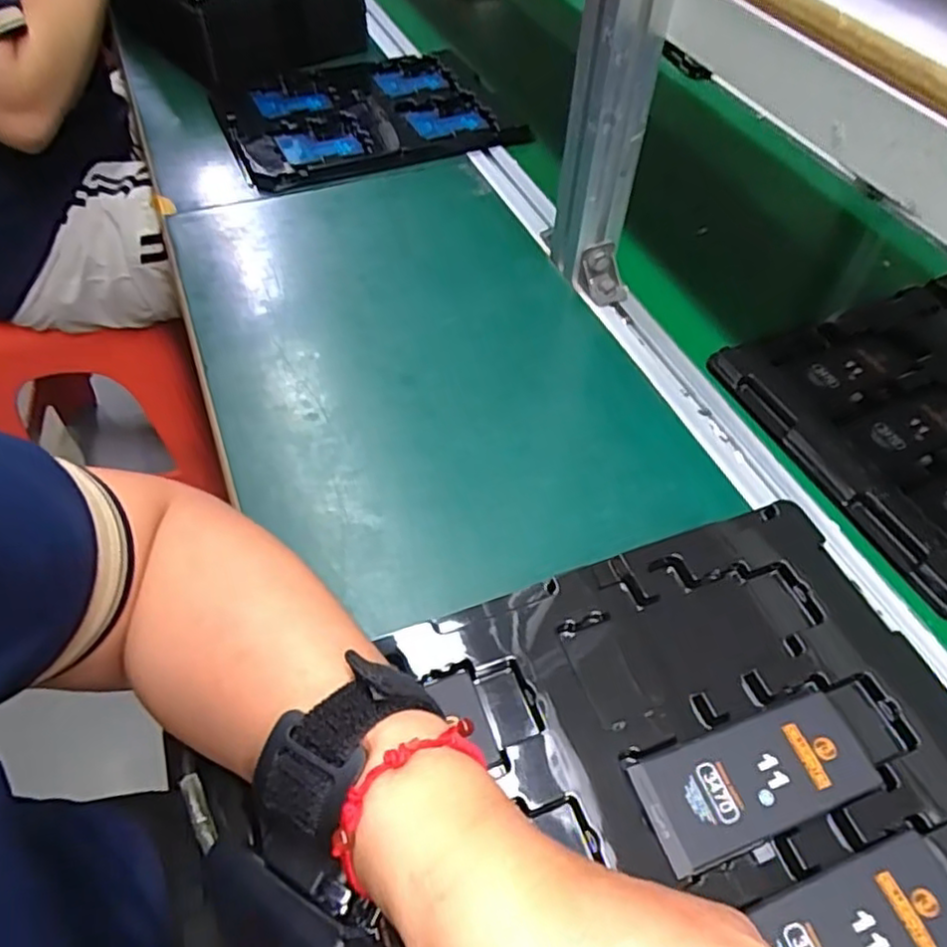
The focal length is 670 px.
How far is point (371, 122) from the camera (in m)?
0.711
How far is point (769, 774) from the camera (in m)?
0.280
